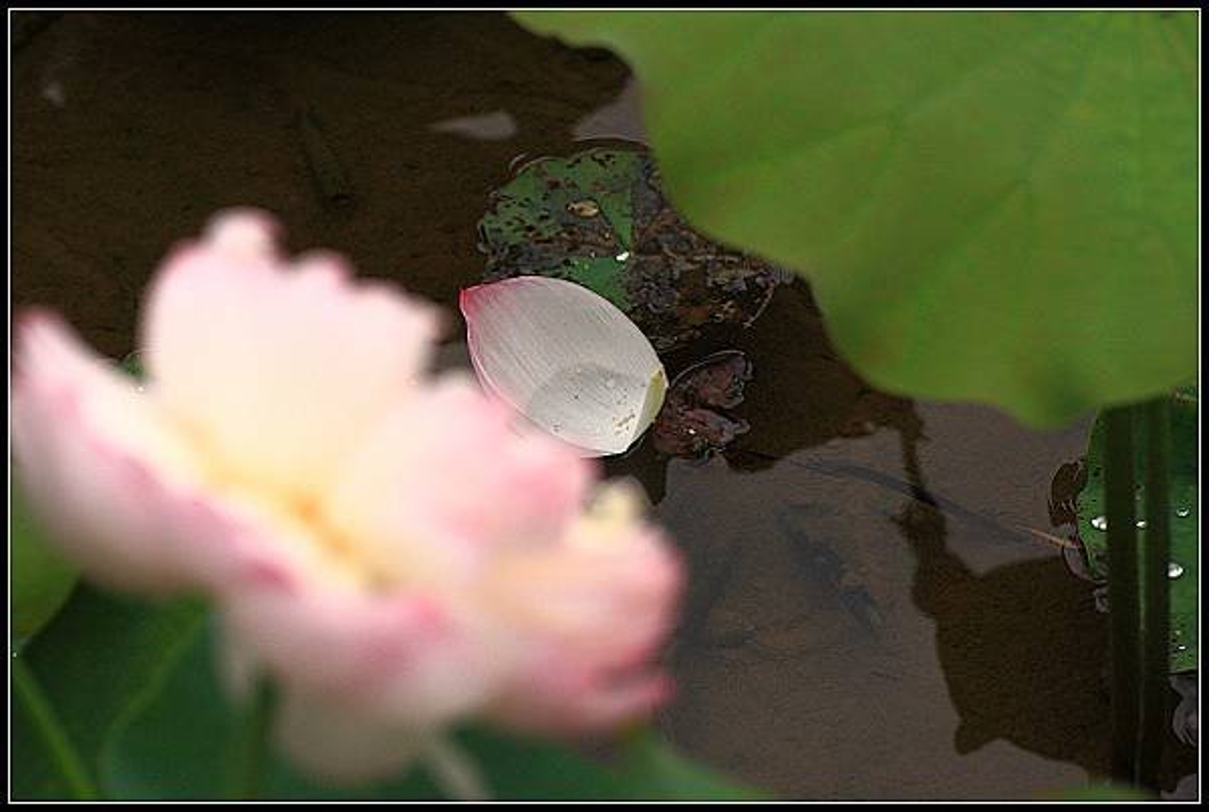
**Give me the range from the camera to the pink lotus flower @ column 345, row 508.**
Approximately 60.2 cm

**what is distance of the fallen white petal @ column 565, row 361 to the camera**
Approximately 118.6 cm

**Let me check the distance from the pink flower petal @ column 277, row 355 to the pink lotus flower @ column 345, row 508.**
Approximately 3.9 cm

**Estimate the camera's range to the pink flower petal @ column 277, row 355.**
Approximately 60.7 cm

